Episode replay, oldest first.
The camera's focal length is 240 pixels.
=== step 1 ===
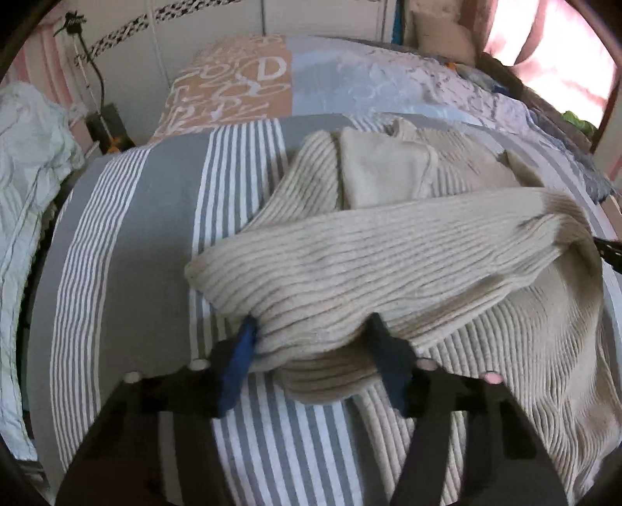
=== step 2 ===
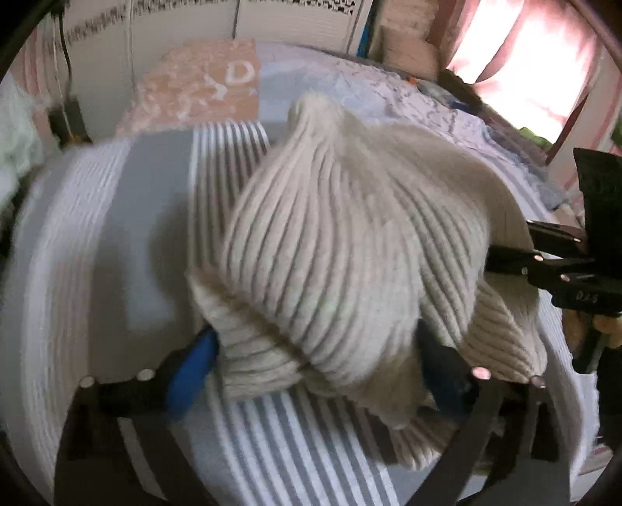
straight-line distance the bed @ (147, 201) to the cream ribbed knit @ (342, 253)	18 cm.
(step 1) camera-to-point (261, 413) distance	11 cm.
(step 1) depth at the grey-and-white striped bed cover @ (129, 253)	16 cm.
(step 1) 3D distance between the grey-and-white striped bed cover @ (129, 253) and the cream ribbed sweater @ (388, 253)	21 cm.
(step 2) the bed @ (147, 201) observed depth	17 cm.
